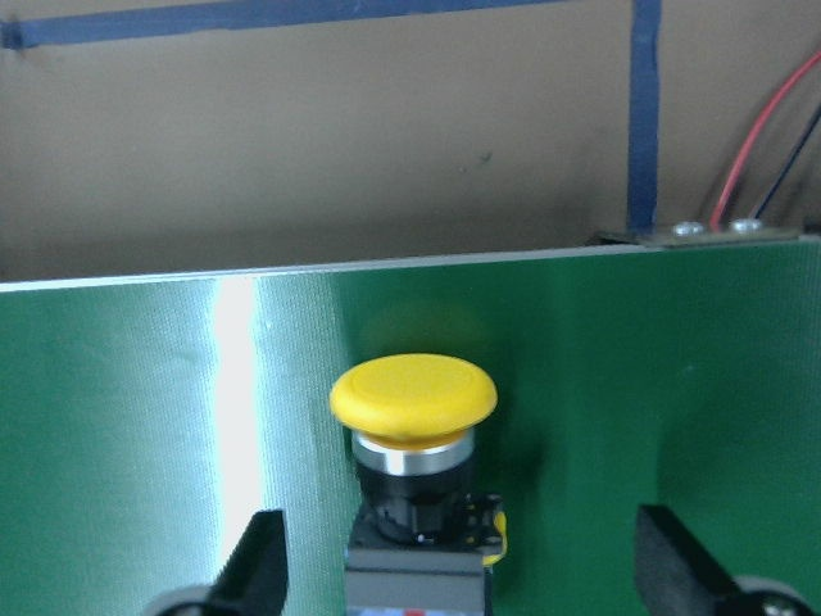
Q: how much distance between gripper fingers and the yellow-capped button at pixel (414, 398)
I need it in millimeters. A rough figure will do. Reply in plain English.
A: 42 millimetres.
